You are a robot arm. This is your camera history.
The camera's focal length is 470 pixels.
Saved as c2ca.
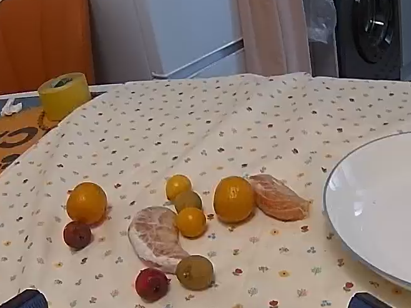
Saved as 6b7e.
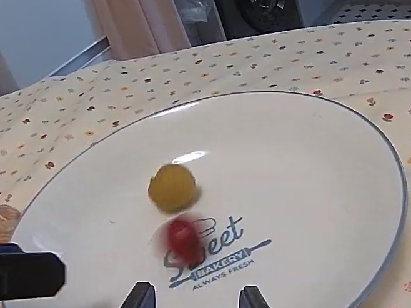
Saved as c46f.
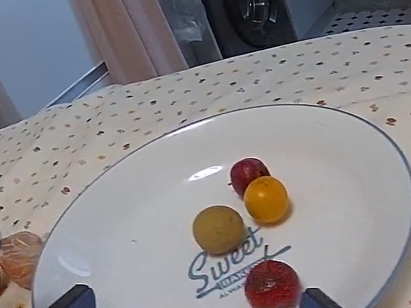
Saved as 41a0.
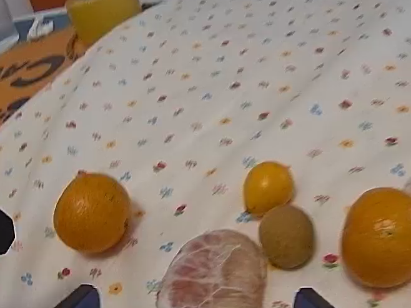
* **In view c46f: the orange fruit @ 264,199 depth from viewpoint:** 25.1 cm
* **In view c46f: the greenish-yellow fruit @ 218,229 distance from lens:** 24.6 cm
